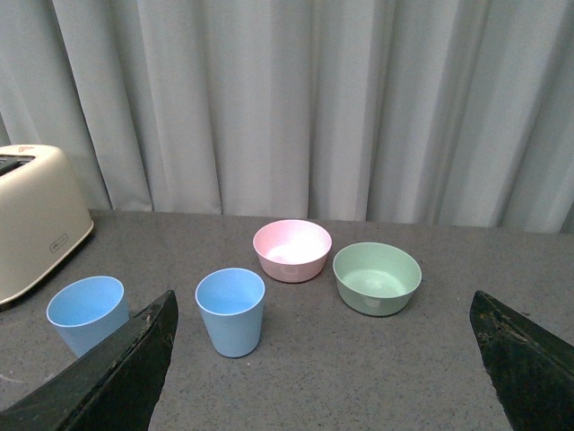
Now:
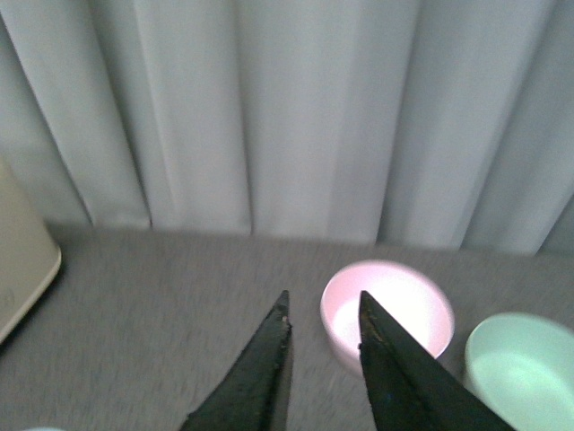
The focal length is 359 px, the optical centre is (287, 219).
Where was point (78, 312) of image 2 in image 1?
[104, 254]
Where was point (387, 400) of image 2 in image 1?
on the gripper
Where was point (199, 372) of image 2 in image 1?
[178, 280]
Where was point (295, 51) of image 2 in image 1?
[240, 92]
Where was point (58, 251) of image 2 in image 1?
[92, 221]
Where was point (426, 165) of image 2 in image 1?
[332, 162]
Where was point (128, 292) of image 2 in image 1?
[136, 244]
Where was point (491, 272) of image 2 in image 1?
[378, 232]
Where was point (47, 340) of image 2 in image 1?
[85, 267]
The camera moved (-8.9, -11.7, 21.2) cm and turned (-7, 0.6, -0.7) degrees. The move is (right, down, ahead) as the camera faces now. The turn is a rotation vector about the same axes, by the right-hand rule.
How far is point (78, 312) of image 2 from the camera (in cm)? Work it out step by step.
Match in image 1: (104, 254)
Lens distortion: small
With the camera's turn undone = (104, 254) rotated by (7, -0.6, 0.7) degrees = (100, 208)
Parallax in y = 208 - 312 = -104 px
Pixels from centre = 208 - 219 = -11 px
Depth = (focal length * move down - pixels from centre * move ahead) / parallax = (359 * (-11.7) - (-11) * 21.2) / (-104) = (-4200.3 - (-233.2)) / (-104) = -3967.1 / (-104) = 38.1 cm
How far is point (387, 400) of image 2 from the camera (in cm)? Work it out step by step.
Match in image 1: it moves with the camera, so can't triangulate
Depth: about 7.8 cm
